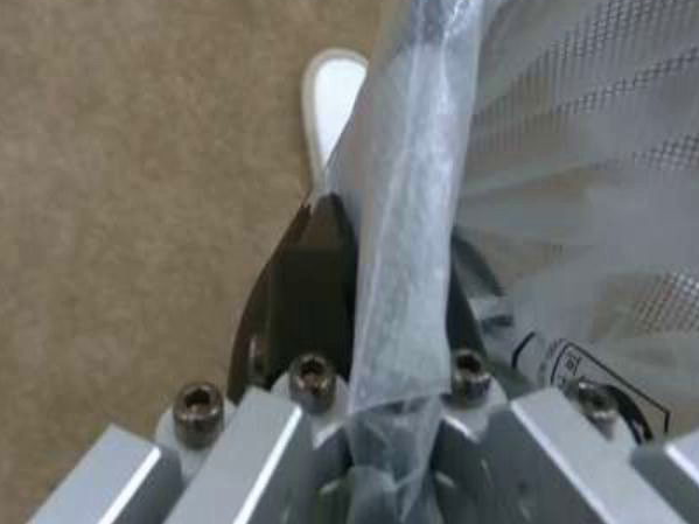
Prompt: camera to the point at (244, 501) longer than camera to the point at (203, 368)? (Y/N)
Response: N.

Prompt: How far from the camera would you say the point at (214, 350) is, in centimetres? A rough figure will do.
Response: Around 39 centimetres.

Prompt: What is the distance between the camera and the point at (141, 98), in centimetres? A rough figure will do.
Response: Around 43 centimetres.

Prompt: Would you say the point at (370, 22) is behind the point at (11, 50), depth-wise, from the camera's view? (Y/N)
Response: Y.

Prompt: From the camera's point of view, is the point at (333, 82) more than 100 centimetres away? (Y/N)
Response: N.

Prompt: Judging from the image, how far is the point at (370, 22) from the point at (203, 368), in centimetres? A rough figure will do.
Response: Around 29 centimetres.

